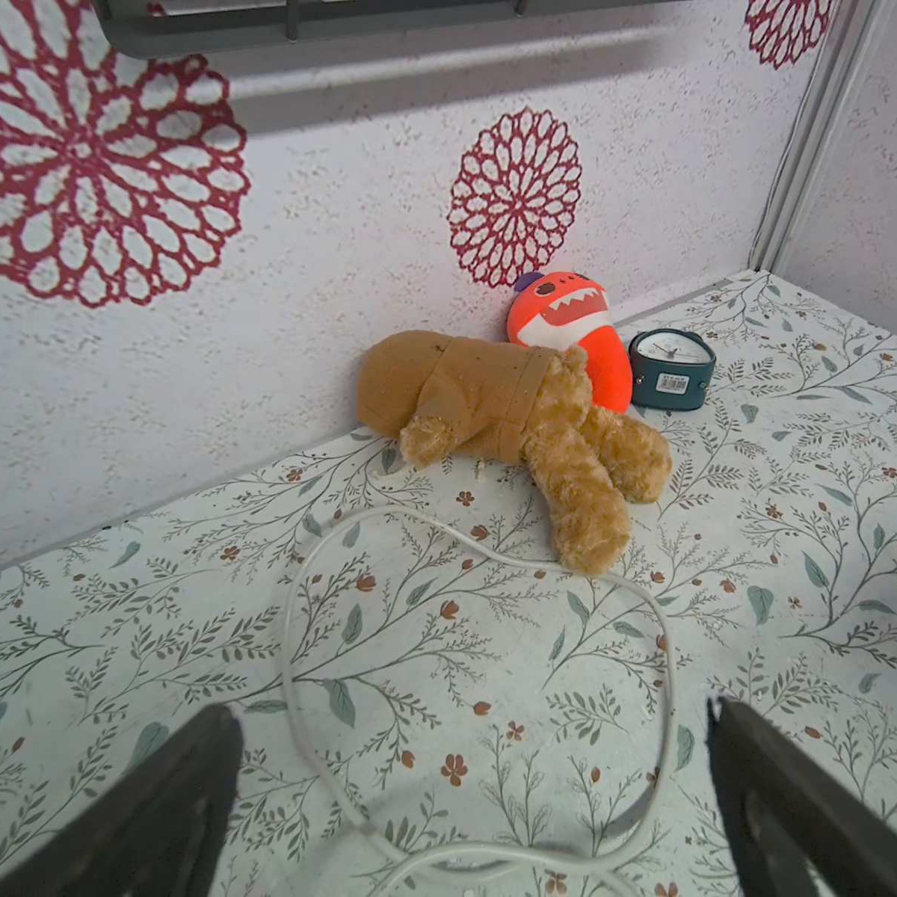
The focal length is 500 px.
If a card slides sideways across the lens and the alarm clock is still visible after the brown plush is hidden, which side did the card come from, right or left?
Left

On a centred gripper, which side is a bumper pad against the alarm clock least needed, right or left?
Left

